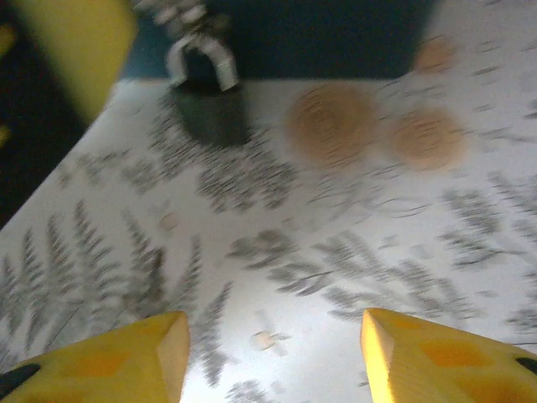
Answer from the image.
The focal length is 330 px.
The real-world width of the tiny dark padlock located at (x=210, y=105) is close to 3 cm.
